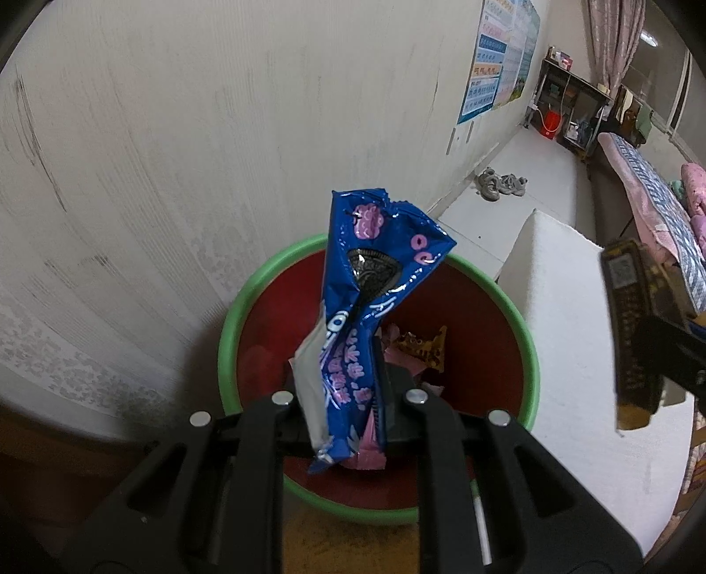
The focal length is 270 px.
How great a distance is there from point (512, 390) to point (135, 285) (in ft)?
1.18

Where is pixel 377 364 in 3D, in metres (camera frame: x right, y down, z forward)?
(0.008, 0.028, 0.086)

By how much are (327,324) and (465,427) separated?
5.3 cm

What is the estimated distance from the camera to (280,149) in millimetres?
272

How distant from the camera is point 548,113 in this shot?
5.087 feet

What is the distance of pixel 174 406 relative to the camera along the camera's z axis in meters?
0.35

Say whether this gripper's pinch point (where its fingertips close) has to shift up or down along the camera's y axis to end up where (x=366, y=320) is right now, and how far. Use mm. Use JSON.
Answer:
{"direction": "up", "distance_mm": 22}

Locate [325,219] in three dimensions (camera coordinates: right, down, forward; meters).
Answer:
(-0.043, -0.097, 0.431)

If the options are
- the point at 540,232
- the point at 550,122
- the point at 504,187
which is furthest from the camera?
the point at 550,122

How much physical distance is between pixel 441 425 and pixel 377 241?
72mm

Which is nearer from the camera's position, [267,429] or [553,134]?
[267,429]

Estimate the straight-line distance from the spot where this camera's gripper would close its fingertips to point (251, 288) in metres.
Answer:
0.10

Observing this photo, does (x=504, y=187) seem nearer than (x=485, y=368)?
No

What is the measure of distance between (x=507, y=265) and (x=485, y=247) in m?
0.62

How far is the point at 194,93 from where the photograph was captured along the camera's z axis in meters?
0.15

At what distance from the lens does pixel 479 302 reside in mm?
227

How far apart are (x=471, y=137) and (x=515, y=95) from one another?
2.416ft

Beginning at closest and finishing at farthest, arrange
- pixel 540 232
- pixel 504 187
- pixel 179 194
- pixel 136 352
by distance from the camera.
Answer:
pixel 179 194
pixel 136 352
pixel 540 232
pixel 504 187

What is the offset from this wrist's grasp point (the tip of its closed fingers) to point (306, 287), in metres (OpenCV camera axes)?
(-0.045, -0.027, 0.129)

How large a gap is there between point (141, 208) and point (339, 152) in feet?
0.88

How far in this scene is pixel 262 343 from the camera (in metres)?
0.22

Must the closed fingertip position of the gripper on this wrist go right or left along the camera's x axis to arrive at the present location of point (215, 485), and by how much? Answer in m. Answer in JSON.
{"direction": "left", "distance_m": 0.035}

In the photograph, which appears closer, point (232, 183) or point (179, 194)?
point (179, 194)

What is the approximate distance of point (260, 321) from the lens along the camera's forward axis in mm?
213

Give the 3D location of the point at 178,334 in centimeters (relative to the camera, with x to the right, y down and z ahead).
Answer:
(-22.9, 7.3, 29.7)

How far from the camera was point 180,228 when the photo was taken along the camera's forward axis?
22.7cm

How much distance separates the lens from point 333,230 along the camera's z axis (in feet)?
0.33
